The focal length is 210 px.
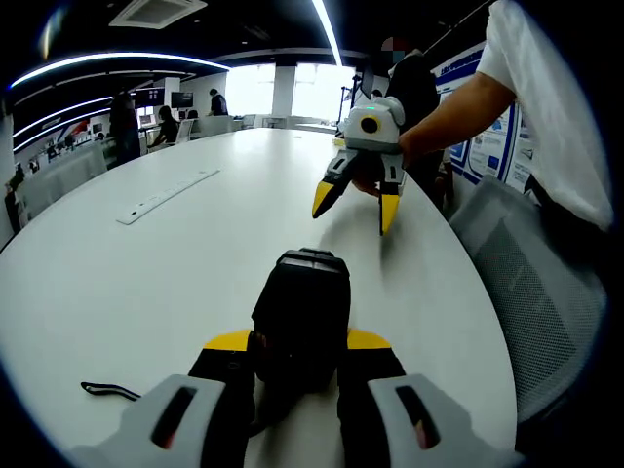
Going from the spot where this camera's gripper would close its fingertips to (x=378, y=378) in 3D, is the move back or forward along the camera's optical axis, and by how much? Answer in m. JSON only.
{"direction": "back", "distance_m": 0.052}

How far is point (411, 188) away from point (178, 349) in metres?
0.653

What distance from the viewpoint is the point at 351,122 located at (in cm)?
24.0

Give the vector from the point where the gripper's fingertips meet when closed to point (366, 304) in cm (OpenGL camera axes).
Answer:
(5.6, -0.7, -7.1)

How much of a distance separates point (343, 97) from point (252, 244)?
126.62 inches

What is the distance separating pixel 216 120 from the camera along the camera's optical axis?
4.491 feet

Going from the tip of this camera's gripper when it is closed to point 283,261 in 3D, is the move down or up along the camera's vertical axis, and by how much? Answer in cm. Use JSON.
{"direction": "up", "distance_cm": 4.7}

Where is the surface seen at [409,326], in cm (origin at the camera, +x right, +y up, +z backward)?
(10.1, -8.5, -16.6)

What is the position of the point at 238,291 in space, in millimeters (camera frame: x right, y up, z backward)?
(-64, -51, -185)

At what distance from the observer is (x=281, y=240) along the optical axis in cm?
26.0

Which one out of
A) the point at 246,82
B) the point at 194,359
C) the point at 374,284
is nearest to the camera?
the point at 194,359

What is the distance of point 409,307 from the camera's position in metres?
0.185

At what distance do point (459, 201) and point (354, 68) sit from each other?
4830 mm

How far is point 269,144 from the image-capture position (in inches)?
34.79

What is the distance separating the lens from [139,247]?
21.0 cm

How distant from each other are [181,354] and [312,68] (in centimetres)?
641.5

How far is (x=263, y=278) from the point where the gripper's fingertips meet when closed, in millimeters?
100

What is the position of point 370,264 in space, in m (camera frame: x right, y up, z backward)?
(0.080, -0.033, -0.238)

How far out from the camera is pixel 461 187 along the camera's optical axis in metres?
1.773

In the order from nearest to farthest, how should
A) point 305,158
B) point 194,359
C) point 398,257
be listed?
point 194,359, point 398,257, point 305,158

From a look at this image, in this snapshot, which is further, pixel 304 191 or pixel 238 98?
pixel 238 98

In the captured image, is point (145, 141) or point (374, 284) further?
point (145, 141)

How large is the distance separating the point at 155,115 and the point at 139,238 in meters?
3.768

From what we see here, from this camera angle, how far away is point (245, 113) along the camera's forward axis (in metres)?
5.253

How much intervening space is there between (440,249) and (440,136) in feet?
0.676

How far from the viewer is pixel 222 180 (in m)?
0.425

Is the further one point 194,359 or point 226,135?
point 226,135
